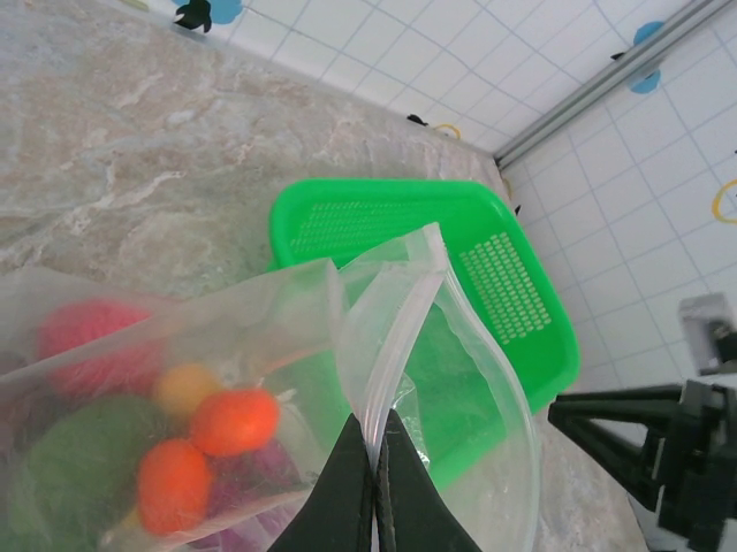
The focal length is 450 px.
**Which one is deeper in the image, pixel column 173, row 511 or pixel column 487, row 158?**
pixel column 487, row 158

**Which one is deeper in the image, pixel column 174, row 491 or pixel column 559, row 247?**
pixel column 559, row 247

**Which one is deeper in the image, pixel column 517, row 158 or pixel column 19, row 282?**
pixel column 517, row 158

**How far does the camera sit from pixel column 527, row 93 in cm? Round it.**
about 79cm

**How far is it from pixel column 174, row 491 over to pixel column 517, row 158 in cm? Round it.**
about 86cm

